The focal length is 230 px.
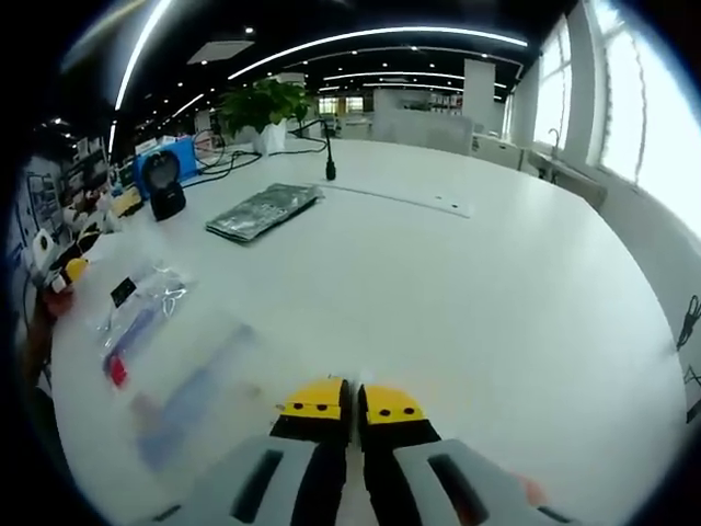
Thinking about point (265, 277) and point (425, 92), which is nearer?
point (265, 277)

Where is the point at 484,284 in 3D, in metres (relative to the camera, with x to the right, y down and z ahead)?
(0.111, 0.012, 0.194)

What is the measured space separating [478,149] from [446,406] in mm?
2849

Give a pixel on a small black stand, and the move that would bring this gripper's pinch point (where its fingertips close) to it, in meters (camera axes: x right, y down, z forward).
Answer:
[329,164], offset (-0.074, -0.249, 0.262)

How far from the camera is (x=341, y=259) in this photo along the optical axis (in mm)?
222

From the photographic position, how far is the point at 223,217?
0.950ft

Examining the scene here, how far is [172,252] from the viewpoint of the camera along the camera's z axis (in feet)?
0.772

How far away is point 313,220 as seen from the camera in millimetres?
284

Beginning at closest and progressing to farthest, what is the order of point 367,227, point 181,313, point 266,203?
point 181,313, point 367,227, point 266,203

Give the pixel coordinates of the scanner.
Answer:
[164, 186]

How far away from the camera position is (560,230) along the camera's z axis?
29.3cm

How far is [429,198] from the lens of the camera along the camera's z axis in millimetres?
344

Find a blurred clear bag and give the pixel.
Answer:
(196,395)

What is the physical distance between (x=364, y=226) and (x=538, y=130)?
3.891 meters

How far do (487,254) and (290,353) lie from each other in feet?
0.712

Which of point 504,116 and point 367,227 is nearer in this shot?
point 367,227

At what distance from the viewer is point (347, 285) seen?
0.193 meters

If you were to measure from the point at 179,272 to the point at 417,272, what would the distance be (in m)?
0.259

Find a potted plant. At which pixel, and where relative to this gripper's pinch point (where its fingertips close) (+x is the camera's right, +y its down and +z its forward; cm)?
[263, 110], offset (-35.7, -61.0, 47.5)

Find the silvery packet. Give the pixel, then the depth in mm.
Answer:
[263, 209], 300 mm

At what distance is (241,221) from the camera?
0.275 m

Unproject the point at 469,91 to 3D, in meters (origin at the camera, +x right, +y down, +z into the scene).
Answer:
(2.101, -3.582, 3.236)
